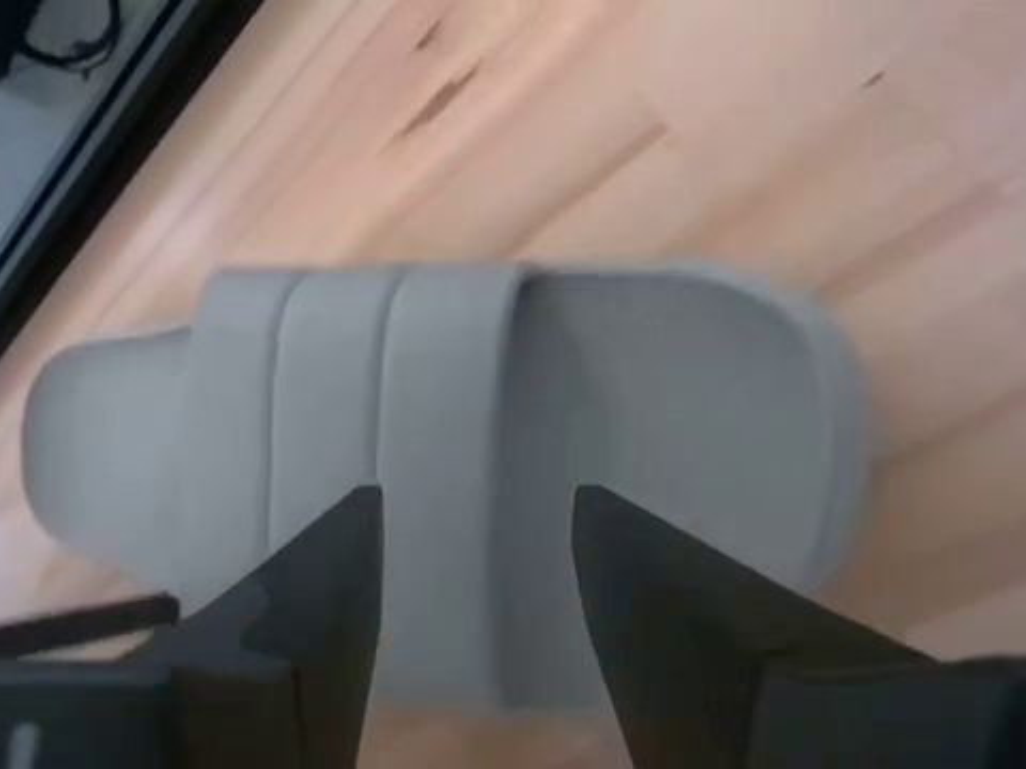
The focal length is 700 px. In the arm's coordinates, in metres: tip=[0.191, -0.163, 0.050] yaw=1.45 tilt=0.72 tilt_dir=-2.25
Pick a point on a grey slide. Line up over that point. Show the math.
Grey slide: at (449, 481)
Going straight down, the gripper lands at: (620, 470)
Gap right in the image ~ -0.020 m
Gap up in the image ~ 0.000 m
Image right, in the arm's axes = (cos(yaw), sin(yaw)) = (cos(1.45), sin(1.45)) = (0.121, 0.993)
Image up, in the arm's axes = (-sin(yaw), cos(yaw)) = (-0.993, 0.121)
Move = gap right * image right + gap up * image up = -0.020 * (0.121, 0.993) + 0.000 * (-0.993, 0.121) = (-0.002, -0.020) m
Target = tip + move = (0.191, -0.163) + (-0.002, -0.020) = (0.189, -0.183) m
Distance to move = sqrt((-0.002)**2 + (-0.020)**2) = 0.02010 m
Already lined up (within 0.02 m)? 0.02010 >= 0.02, so no
